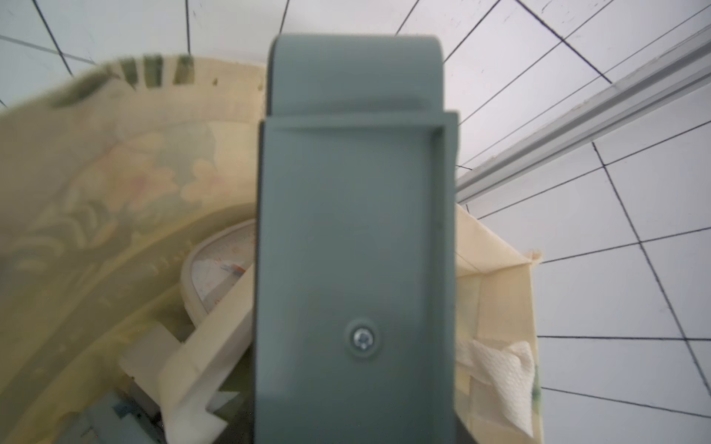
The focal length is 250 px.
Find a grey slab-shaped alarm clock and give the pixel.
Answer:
(354, 231)

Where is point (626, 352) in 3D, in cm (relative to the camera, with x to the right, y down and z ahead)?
(27.6, 12.1, 24.4)

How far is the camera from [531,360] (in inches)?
4.92

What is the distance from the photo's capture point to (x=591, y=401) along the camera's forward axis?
26.2cm

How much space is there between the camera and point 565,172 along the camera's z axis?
304mm

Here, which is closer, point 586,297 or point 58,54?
point 58,54

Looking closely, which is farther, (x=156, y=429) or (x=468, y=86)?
(x=468, y=86)

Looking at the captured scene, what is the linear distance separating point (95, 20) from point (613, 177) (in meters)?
0.466

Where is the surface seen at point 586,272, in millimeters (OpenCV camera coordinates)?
(268, 54, 278)

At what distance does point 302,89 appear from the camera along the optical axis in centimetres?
6.1

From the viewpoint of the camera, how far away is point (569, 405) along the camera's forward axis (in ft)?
0.910

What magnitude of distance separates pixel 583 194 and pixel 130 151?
40.8 cm

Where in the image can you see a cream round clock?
(215,277)

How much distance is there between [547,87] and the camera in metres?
0.246

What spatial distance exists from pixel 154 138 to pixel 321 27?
0.440 feet

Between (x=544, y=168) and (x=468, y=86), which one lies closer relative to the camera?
(x=468, y=86)

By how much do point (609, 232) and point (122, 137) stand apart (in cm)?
40.7

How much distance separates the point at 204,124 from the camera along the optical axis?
119 mm

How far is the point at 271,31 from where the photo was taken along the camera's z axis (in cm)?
17.5
